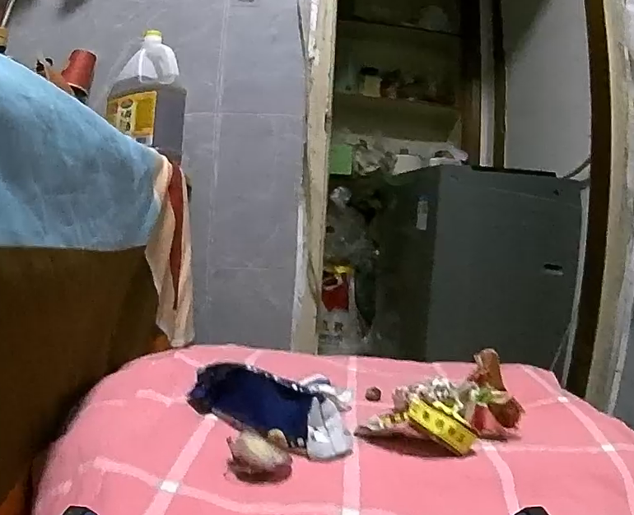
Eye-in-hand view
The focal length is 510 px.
The depth of pixel x=225, y=508 is 247 mm.
Looking at pixel x=472, y=388 and pixel x=249, y=354, the one further back is pixel x=249, y=354.
In camera coordinates, pixel x=78, y=49 has a depth of 848 mm.
Of pixel x=202, y=109 and pixel x=332, y=508, the one in front from the camera's view is pixel x=332, y=508.
The z-distance from the camera to pixel x=382, y=364 is 583 mm.
The direct distance between pixel x=472, y=388 and pixel x=332, y=508 works out to 209 mm.
